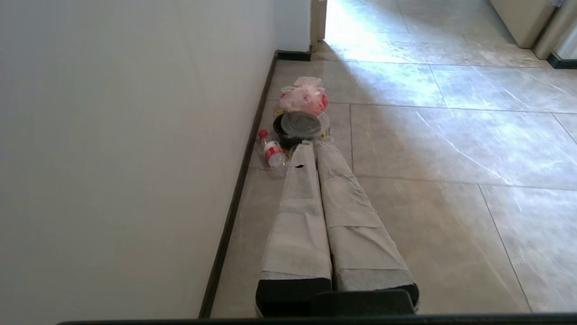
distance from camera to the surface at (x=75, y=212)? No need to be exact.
Its depth is about 0.31 metres.
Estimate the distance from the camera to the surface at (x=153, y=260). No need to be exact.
Approximately 0.47 metres.
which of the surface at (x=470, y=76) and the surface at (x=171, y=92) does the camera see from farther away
The surface at (x=470, y=76), by depth.
